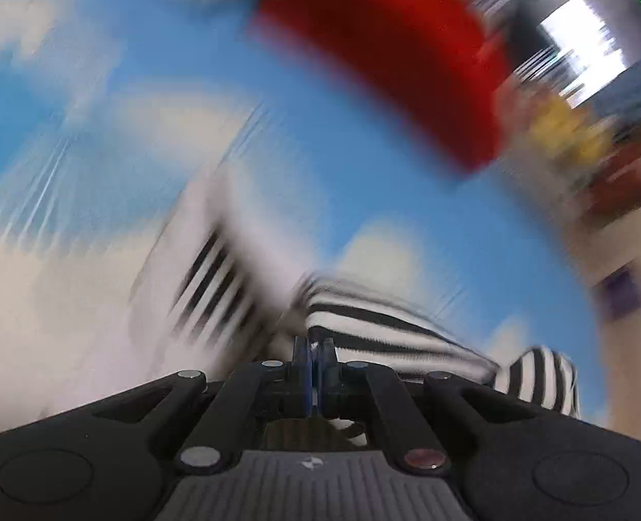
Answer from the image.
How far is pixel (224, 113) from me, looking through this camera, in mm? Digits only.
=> 392
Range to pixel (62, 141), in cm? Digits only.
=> 25.5
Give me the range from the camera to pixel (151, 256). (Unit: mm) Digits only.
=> 274
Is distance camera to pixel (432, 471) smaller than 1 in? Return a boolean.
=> false
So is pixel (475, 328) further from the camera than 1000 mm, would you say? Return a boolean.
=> false
